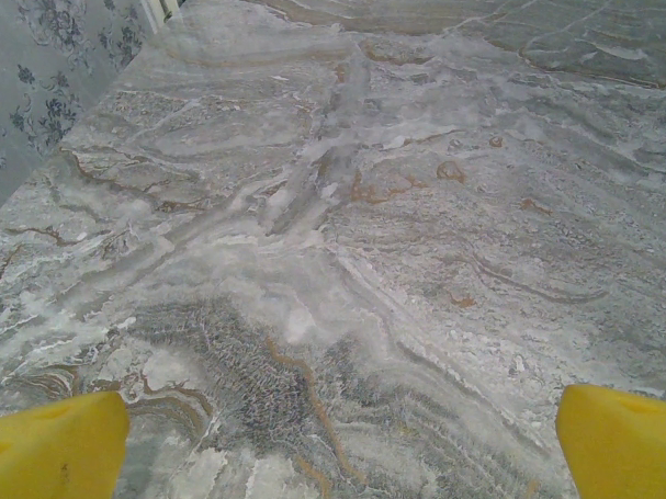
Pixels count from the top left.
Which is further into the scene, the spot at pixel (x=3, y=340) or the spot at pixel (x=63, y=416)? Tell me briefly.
I'd go with the spot at pixel (x=3, y=340).
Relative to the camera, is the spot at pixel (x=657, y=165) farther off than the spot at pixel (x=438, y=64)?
no
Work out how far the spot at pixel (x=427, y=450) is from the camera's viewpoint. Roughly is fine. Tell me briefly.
The depth is 14 centimeters.
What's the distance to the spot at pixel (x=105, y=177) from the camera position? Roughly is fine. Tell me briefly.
About 24 centimeters from the camera.
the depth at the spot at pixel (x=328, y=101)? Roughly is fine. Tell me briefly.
I'd estimate 26 centimeters.
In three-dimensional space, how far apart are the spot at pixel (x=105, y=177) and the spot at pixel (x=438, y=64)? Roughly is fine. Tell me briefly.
Approximately 21 centimeters.
